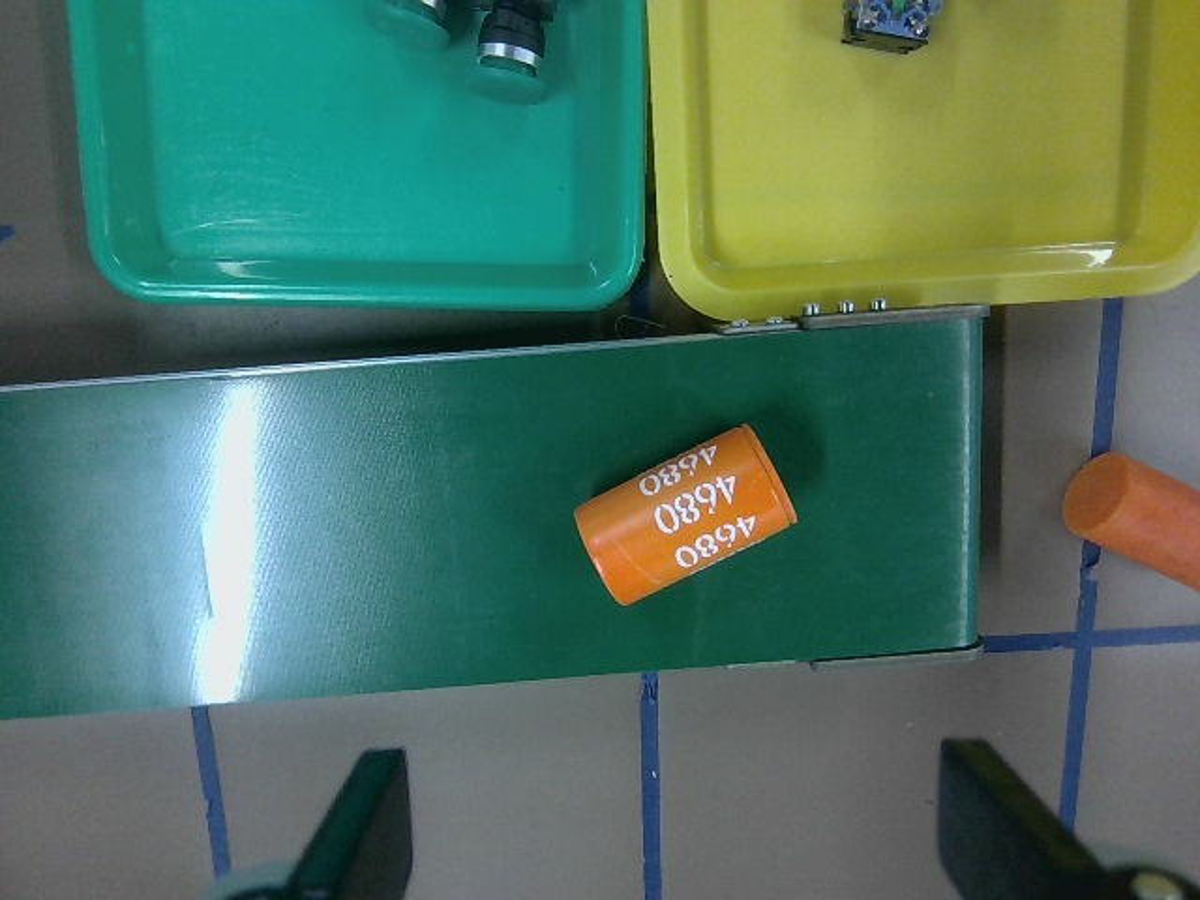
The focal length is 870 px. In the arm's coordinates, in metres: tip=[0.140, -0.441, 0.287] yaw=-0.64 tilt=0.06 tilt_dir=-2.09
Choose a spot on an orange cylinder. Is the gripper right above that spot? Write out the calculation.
Orange cylinder: at (694, 510)
Going straight down, the gripper lands at: (631, 520)
Offset right in the picture ≈ 0.026 m
Offset up in the picture ≈ 0.004 m
Picture right, in the arm's axes = (cos(yaw), sin(yaw)) = (cos(-0.64), sin(-0.64)) = (0.802, -0.597)
Picture up, in the arm's axes = (-sin(yaw), cos(yaw)) = (0.597, 0.802)
Move = offset right × picture right + offset up × picture up = 0.026 × (0.802, -0.597) + 0.004 × (0.597, 0.802) = (0.023, -0.012) m
Goal = tip + move = (0.140, -0.441) + (0.023, -0.012) = (0.163, -0.453) m
Distance to move = √(0.023² + (-0.012)²) = 0.026 m
Lined up (within 0.02 m)? 0.026 ≥ 0.02, so no
